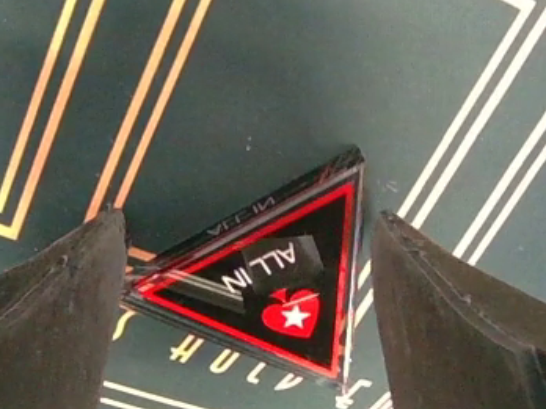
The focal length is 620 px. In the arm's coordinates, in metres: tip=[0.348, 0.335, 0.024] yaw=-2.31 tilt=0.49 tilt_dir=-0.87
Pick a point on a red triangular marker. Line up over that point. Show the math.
Red triangular marker: pixel (262, 282)
Where the gripper would land: (245, 225)
Offset right in the image: about 0.004 m
Offset up in the image: about -0.015 m
Image right, in the arm's axes = (cos(yaw), sin(yaw)) = (cos(-2.31), sin(-2.31)) = (-0.674, -0.739)
Image up, in the arm's axes = (-sin(yaw), cos(yaw)) = (0.739, -0.674)
Move = offset right * image right + offset up * image up = 0.004 * (-0.674, -0.739) + (-0.015) * (0.739, -0.674) = (-0.014, 0.007) m
Goal = tip + move = (0.348, 0.335) + (-0.014, 0.007) = (0.334, 0.342) m
Length of the move = sqrt((-0.014)^2 + 0.007^2) = 0.016 m
Lined up before moving (within 0.02 m)? 0.016 < 0.02, so yes
